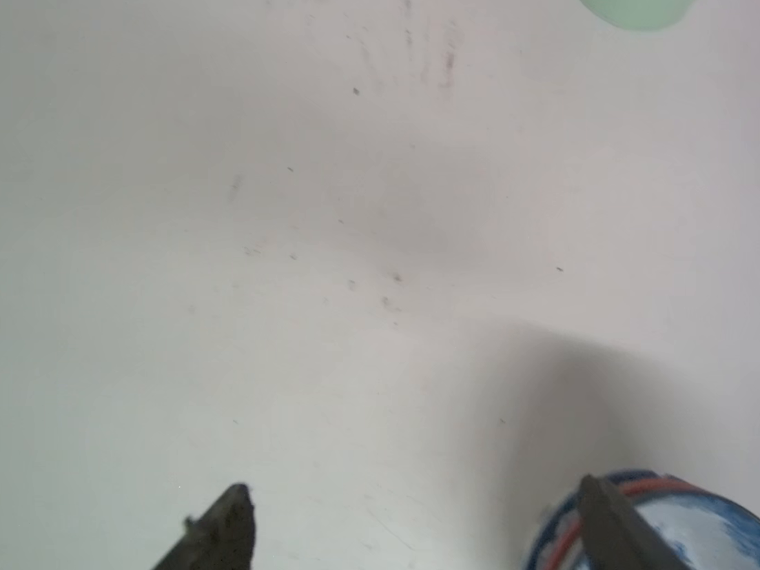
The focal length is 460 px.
Is the blue-patterned bowl located at x=718, y=537 left or right of the robot hand? Reply in plain English.
=> Right, no doubt.
What forward distance along the gripper's pointing direction separates the fingertips from the blue-patterned bowl located at x=718, y=537? Reply in plain English.
=> I'd say 0.057 m.
Teleop check: in the wrist view, should I jog up or down to line up with the blue-patterned bowl located at x=718, y=537, and how far? Reply in plain English.
=> 0.102 m down.
